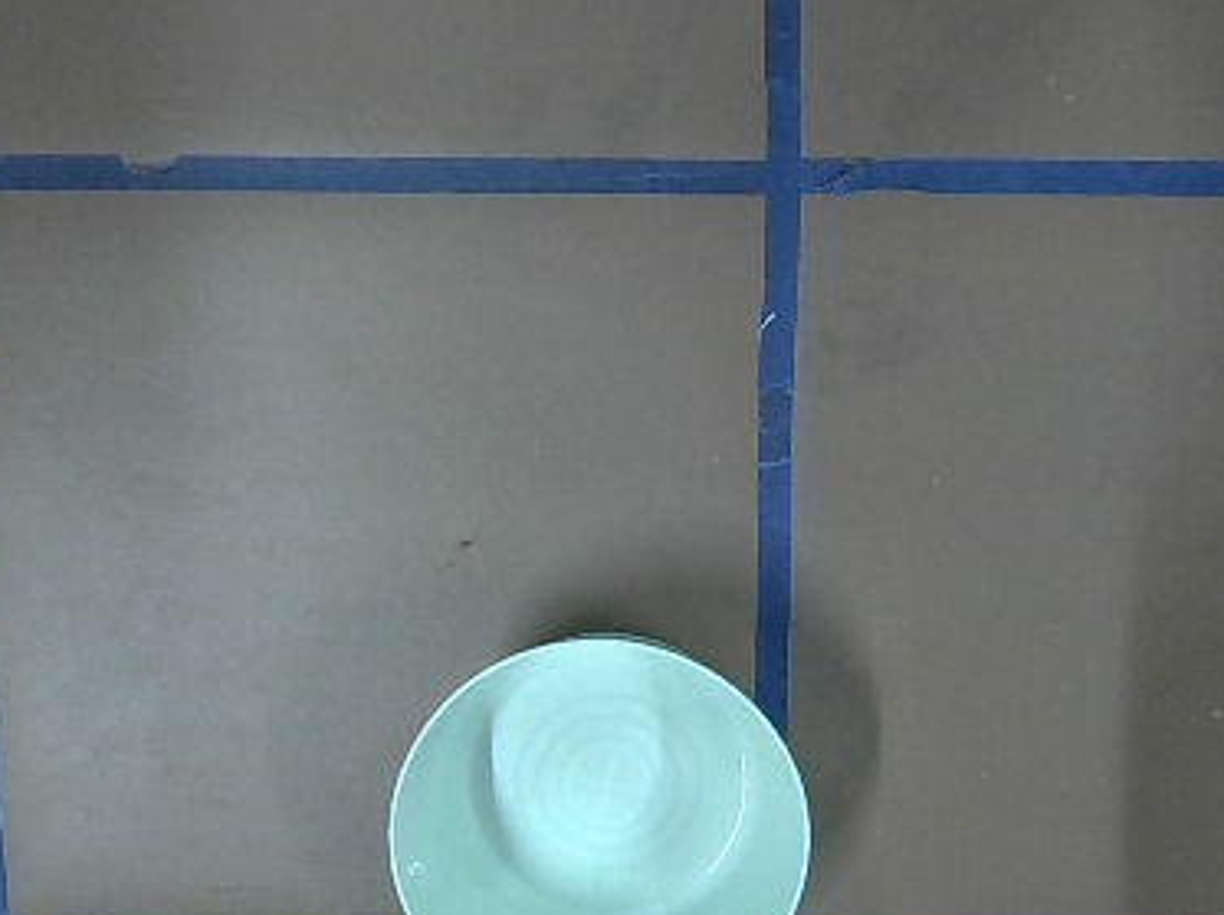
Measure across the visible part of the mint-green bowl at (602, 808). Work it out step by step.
Physical span ≈ 12.1 cm
Opposite edges: (392, 834), (808, 834)
Span in pixels = 808 - 392 = 416 px
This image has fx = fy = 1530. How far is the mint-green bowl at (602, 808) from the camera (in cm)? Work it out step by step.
Depth = focal length · physical span / span in pixels = 1530 · 12.1 / 416 = 44.5 cm
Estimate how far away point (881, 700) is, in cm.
47.0
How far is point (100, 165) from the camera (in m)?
0.44
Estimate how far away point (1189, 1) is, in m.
0.43
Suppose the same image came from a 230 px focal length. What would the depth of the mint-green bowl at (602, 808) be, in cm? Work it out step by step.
Depth = focal length · physical span / span in pixels = 230 · 12.1 / 416 = 6.7 cm
